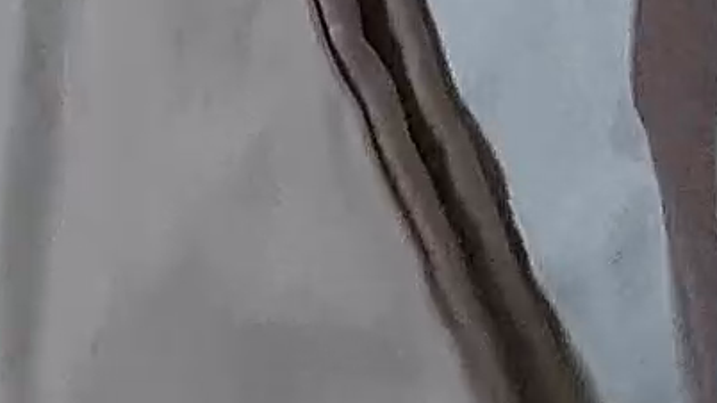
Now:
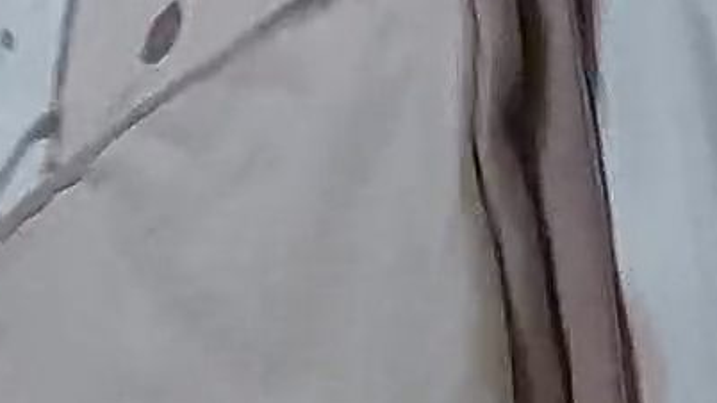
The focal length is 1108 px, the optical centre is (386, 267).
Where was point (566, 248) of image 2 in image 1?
out of view
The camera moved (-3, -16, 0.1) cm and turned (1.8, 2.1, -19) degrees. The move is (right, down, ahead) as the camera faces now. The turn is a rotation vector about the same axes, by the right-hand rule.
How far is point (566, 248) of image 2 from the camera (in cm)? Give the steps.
Match in image 1: out of view, so can't triangulate
Estimated depth ≈ 19.8 cm
